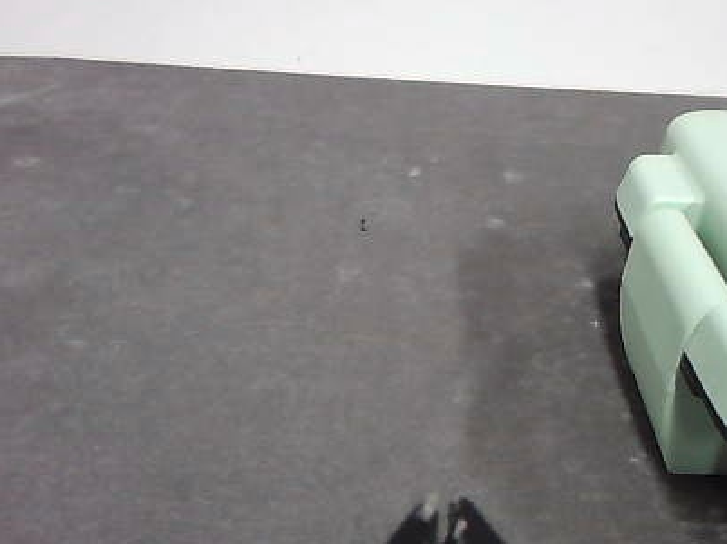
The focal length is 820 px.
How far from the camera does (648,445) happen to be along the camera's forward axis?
30.3 cm

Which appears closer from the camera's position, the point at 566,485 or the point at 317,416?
the point at 566,485

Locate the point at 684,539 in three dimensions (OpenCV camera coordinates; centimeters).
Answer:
(10.7, 9.0, 26.2)

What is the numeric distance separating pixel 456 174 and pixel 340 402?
24.5 centimetres

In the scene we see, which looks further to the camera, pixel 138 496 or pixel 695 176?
pixel 695 176

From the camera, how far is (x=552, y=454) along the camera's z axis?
29.9 cm

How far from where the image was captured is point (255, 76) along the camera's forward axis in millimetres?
696

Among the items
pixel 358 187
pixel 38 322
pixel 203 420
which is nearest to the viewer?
pixel 203 420

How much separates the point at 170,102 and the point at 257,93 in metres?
0.067

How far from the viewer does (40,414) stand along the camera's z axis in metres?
0.318

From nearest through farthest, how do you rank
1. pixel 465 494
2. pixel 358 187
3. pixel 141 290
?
pixel 465 494
pixel 141 290
pixel 358 187

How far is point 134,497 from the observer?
0.922 ft

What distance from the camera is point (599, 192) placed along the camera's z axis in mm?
510

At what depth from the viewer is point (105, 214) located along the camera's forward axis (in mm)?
466

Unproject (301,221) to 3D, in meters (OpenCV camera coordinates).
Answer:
(-0.034, -0.028, 0.465)

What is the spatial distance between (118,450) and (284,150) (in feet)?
0.970

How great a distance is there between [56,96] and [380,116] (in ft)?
0.768

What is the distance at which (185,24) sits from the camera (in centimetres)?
69.4

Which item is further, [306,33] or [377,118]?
[306,33]

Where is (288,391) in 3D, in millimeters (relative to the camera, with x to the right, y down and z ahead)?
(-30, 48, 332)

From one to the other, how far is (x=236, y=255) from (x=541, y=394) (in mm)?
180

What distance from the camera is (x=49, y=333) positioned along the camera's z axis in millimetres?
366

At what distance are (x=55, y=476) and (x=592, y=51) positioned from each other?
55.5cm
